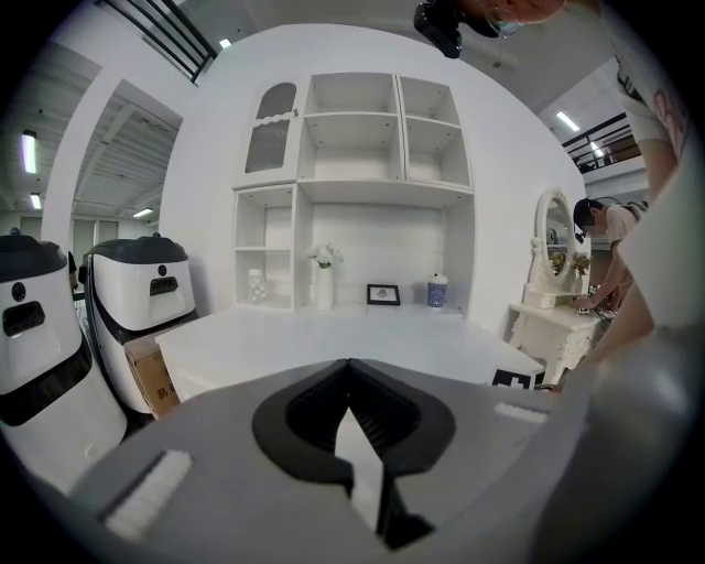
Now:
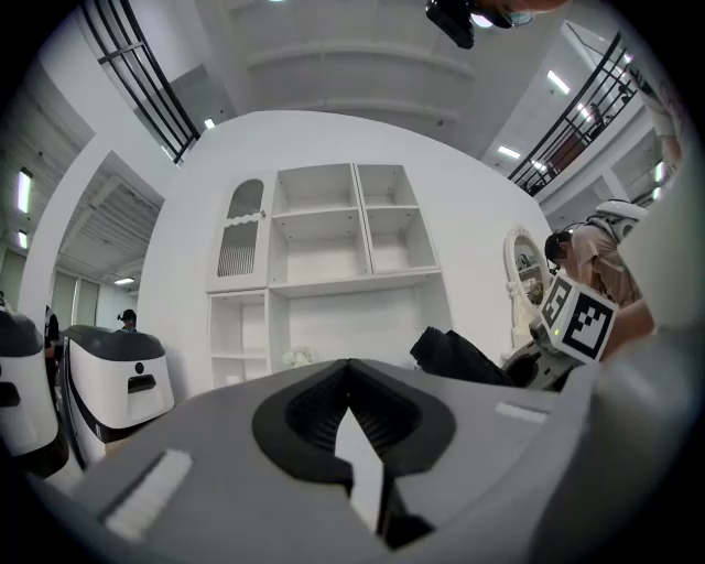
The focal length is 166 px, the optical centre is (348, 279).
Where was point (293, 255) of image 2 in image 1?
[322, 161]
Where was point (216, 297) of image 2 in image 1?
[242, 194]
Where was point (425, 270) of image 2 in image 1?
[458, 188]
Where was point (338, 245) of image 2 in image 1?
[370, 155]
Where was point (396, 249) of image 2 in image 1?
[430, 168]
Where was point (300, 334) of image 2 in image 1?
[323, 235]
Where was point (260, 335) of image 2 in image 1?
[283, 236]
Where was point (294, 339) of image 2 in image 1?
[317, 239]
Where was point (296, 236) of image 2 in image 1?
[327, 141]
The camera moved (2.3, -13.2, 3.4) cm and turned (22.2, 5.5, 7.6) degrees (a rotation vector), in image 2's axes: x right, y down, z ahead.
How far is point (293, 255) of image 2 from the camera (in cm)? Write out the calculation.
Match in image 1: (322, 161)
Lens distortion: too large to triangulate
Estimated depth: about 88.2 cm
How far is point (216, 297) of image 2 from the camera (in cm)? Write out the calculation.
Match in image 1: (242, 194)
Lens distortion: too large to triangulate
Estimated depth: about 58.6 cm
